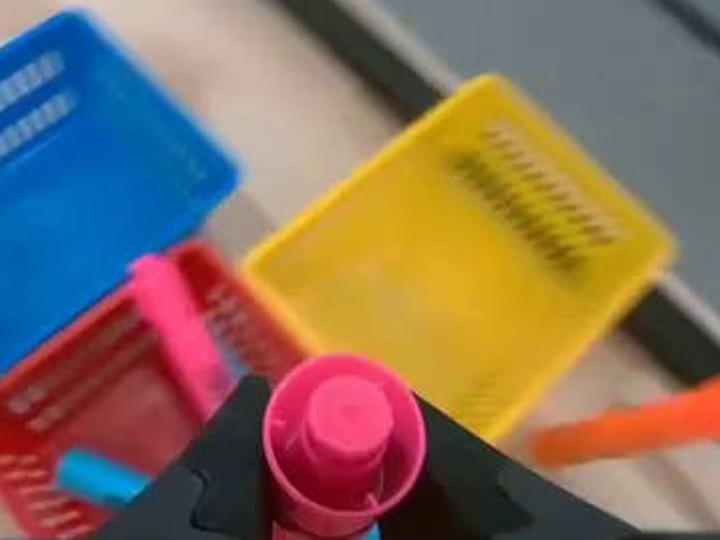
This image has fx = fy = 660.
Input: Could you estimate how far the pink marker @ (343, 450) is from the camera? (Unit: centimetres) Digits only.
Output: 7.2
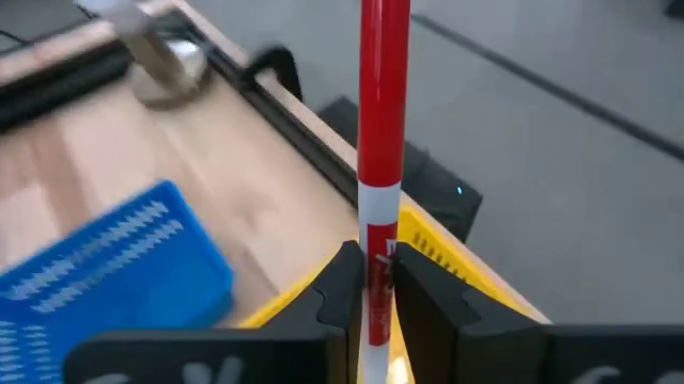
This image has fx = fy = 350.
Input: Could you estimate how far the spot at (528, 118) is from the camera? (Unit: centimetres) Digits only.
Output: 150.5
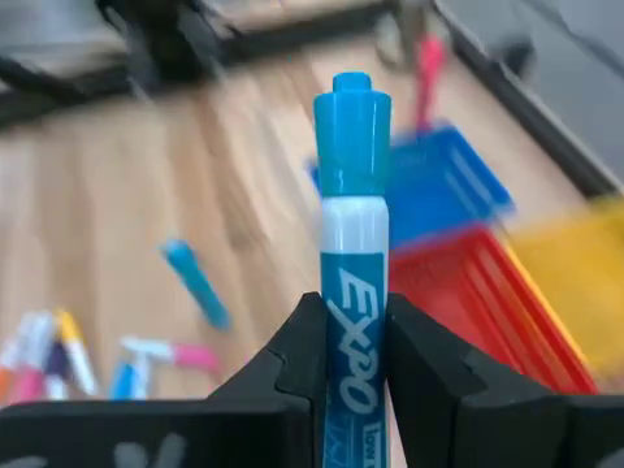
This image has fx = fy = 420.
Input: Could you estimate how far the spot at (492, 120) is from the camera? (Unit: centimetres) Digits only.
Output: 49.6
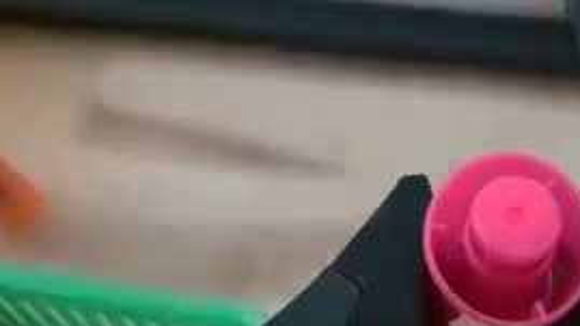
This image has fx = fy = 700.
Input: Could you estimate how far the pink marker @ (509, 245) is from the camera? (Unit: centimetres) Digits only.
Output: 7.0
